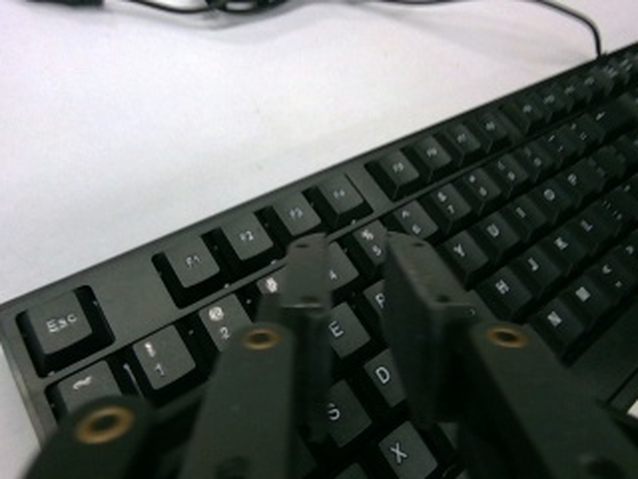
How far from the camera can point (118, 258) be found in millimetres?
129

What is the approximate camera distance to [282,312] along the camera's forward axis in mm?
77

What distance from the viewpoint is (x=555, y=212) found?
176 mm

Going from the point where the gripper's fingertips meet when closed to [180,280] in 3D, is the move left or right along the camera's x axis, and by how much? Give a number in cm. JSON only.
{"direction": "left", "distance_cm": 5.1}

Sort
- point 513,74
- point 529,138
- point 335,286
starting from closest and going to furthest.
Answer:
point 335,286
point 529,138
point 513,74

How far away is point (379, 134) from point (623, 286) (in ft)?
0.392

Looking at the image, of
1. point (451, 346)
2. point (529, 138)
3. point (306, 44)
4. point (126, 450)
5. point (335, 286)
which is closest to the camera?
point (126, 450)

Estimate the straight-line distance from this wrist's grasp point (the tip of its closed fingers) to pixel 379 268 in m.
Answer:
0.034

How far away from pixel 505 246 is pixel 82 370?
0.468 ft

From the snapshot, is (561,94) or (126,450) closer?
(126,450)

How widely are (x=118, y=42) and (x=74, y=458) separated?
0.666ft

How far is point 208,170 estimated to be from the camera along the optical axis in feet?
0.579

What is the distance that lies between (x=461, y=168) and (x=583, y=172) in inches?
2.33

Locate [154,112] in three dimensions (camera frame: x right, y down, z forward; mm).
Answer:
(-71, -55, 186)

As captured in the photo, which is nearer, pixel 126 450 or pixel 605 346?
pixel 126 450

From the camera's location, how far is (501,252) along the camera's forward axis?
15.9 cm

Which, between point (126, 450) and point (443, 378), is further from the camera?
point (443, 378)

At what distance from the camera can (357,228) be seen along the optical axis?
0.500 feet

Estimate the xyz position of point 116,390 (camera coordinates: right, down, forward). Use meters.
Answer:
(-0.052, 0.038, 0.110)

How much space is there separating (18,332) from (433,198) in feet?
0.455

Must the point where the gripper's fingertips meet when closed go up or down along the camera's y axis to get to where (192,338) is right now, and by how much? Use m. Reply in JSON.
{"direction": "down", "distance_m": 0.021}

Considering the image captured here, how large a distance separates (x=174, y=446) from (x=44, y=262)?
0.111 m

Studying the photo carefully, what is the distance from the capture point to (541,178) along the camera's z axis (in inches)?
7.41

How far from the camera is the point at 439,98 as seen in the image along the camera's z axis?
0.233 metres

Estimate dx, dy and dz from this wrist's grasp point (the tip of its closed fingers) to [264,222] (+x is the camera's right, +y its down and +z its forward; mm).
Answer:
(-29, -13, 34)

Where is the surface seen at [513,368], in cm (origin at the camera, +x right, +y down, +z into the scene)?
(2.8, 1.8, 6.1)

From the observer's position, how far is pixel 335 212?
0.150m
